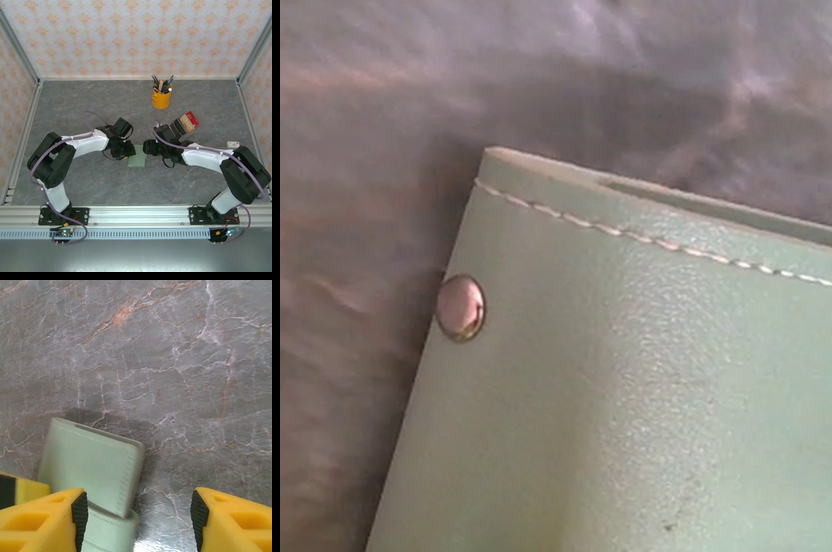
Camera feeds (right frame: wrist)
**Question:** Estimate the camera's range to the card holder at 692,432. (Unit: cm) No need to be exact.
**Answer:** 8 centimetres

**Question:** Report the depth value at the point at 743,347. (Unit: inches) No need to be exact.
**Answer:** 3 inches

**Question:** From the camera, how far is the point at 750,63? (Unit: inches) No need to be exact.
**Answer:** 4 inches

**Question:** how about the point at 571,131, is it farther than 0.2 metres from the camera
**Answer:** No

